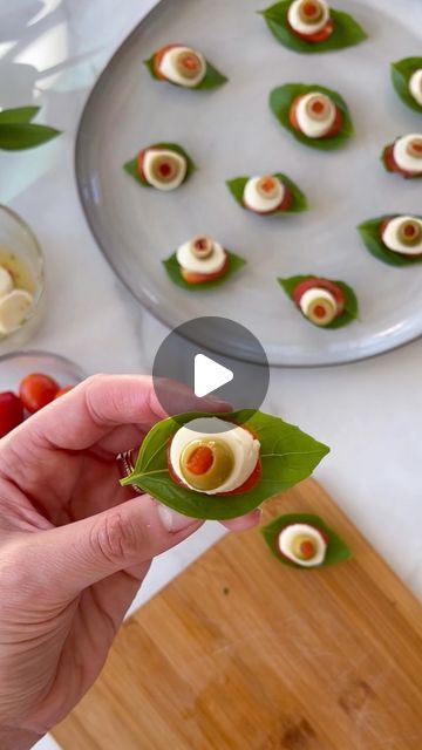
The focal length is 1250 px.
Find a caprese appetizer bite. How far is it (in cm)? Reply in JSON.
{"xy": [223, 461], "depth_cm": 39.1}
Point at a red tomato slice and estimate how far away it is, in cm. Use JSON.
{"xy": [320, 286], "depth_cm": 59.8}
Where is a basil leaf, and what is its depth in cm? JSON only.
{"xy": [273, 458], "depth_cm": 41.7}
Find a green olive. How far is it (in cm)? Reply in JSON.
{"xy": [206, 463], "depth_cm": 38.7}
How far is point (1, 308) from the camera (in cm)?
59.3
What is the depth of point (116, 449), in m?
0.558
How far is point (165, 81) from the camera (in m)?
0.623
